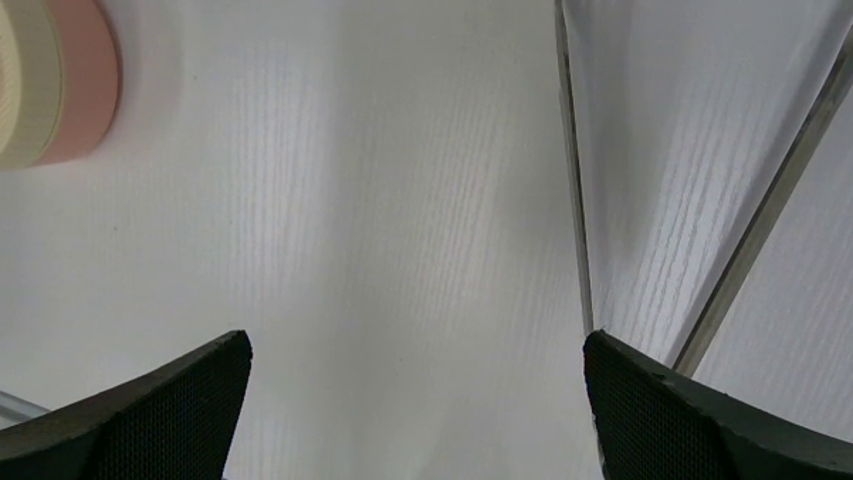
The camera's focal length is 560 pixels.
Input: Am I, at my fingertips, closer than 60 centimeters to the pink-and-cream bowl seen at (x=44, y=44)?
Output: yes
